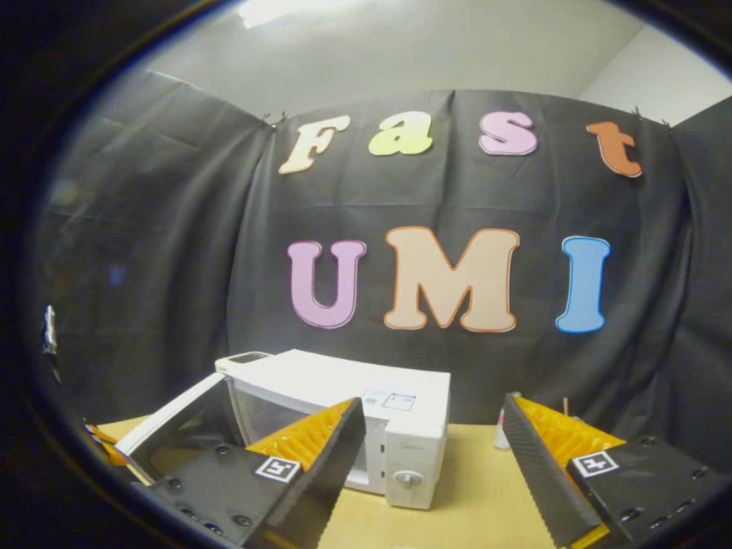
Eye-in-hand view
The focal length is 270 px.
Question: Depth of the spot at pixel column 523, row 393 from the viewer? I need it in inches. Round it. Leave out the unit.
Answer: 23

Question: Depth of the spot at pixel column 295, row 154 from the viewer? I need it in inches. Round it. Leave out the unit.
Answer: 40

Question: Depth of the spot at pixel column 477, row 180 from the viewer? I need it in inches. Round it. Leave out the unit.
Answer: 28

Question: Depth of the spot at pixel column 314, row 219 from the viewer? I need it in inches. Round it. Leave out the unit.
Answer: 35

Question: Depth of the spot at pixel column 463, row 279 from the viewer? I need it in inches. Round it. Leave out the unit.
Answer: 27

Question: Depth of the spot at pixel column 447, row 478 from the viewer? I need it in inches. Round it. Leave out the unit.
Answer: 15

